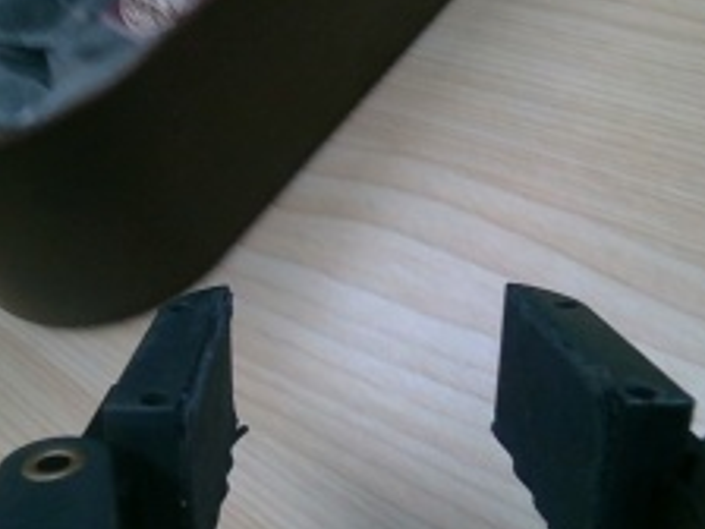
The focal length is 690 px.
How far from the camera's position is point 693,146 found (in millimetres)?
183

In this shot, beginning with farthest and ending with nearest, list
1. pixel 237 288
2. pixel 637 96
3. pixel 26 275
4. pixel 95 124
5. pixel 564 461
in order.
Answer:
1. pixel 637 96
2. pixel 237 288
3. pixel 26 275
4. pixel 95 124
5. pixel 564 461

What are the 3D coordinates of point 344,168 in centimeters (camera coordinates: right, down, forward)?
(-0.3, -2.7, 19.4)

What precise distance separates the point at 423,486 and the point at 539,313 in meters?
0.064

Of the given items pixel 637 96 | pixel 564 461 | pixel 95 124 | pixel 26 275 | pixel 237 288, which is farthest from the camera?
pixel 637 96

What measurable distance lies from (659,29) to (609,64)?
0.070 ft

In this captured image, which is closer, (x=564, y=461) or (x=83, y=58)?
(x=564, y=461)

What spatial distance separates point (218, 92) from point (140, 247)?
0.128 feet

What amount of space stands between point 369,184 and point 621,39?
9.1cm

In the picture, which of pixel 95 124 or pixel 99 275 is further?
pixel 99 275

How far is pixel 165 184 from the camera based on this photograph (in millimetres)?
149

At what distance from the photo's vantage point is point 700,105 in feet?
0.631

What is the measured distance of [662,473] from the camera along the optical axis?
0.234ft

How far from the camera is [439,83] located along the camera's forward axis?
8.27 inches

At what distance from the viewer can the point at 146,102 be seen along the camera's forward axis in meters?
0.134

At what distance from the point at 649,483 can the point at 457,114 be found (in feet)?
0.476

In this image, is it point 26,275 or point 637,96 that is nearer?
point 26,275

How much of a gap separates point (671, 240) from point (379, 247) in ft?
0.228

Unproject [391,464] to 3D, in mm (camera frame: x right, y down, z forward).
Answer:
(8, 42, 142)

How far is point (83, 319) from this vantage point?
0.166m

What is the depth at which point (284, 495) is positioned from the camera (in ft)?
0.460

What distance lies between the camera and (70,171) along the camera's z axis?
0.131 m

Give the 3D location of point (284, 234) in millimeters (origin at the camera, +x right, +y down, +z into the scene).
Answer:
(-18, -8, 182)
